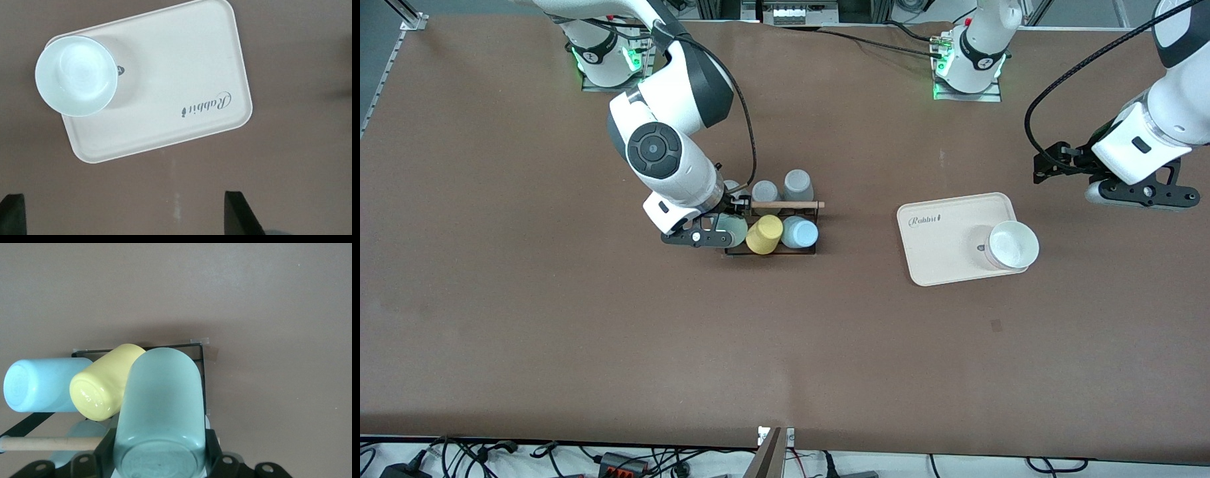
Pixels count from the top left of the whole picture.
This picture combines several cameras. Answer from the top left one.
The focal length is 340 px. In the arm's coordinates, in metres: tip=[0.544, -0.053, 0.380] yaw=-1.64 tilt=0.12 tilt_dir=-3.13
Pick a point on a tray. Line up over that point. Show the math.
Tray: pixel (189, 69)
Going straight down, the gripper lands at: (138, 60)
Gap right in the picture ~ 0.082 m
Gap up in the picture ~ -0.016 m
Picture right, in the arm's axes = (cos(yaw), sin(yaw)) = (cos(-1.64), sin(-1.64)) = (-0.069, -0.998)
Picture up, in the arm's axes = (-sin(yaw), cos(yaw)) = (0.998, -0.069)
Move = gap right * picture right + gap up * picture up = 0.082 * (-0.069, -0.998) + (-0.016) * (0.998, -0.069) = (-0.022, -0.081) m
Target = tip + move = (0.544, -0.053) + (-0.022, -0.081) = (0.522, -0.134) m
Distance to move = sqrt((-0.022)**2 + (-0.081)**2) = 0.084 m
Lined up before the move (within 0.02 m)? 0.084 >= 0.02, so no
